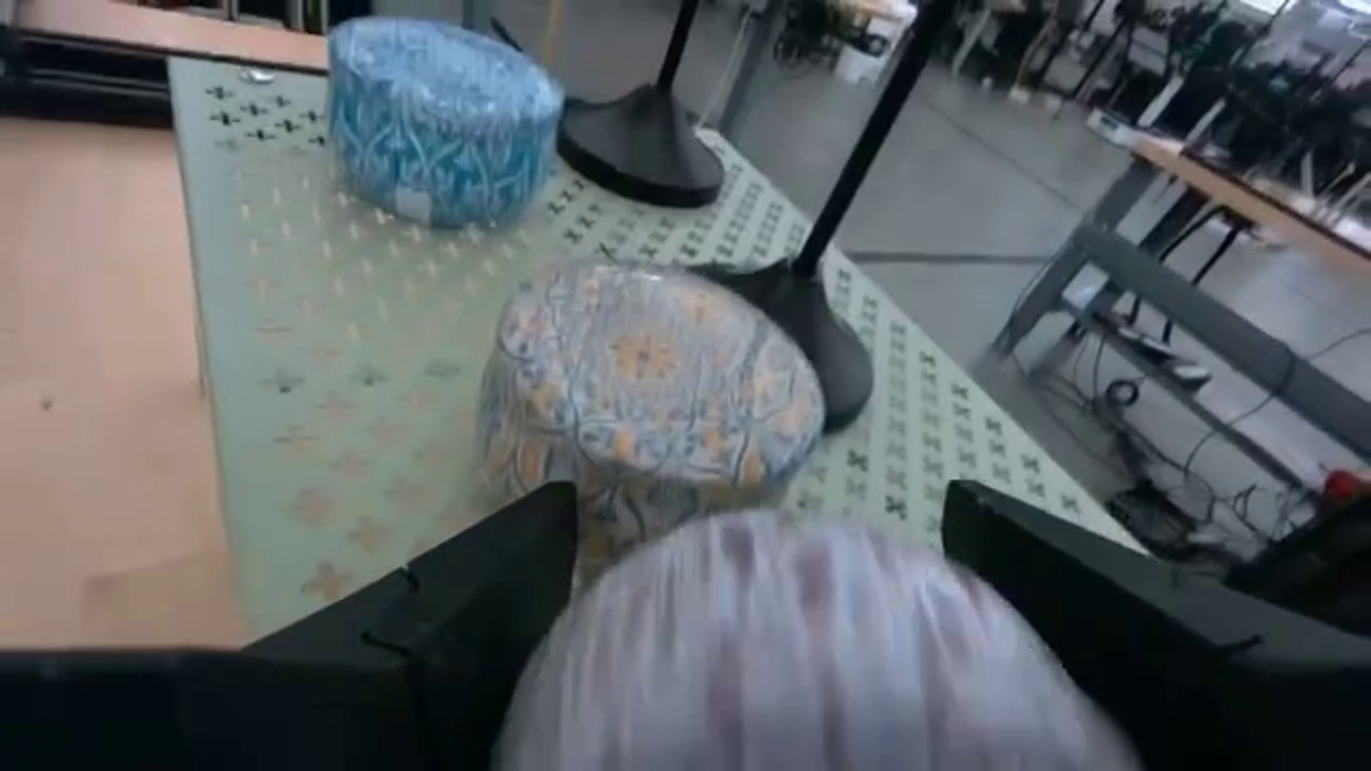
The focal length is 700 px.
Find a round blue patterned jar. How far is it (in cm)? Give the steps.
Position in the image: (444, 106)
Edge pixels: (331, 118), (555, 130)
Size in pixels = sqrt((555 - 331)^2 + (130 - 118)^2) = 224 px
True size: about 5.7 cm
Depth = focal length * true size / size in pixels = 700 * 5.7 / 224 = 17.8 cm
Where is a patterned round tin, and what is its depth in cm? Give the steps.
Position in the image: (654, 403)
Edge pixels: (500, 324), (779, 491)
Size in pixels = sqrt((779 - 500)^2 + (491 - 324)^2) = 325 px
True size: about 5.6 cm
Depth = focal length * true size / size in pixels = 700 * 5.6 / 325 = 12.1 cm
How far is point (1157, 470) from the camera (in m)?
2.281
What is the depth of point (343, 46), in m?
0.170
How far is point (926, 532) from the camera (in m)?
0.173
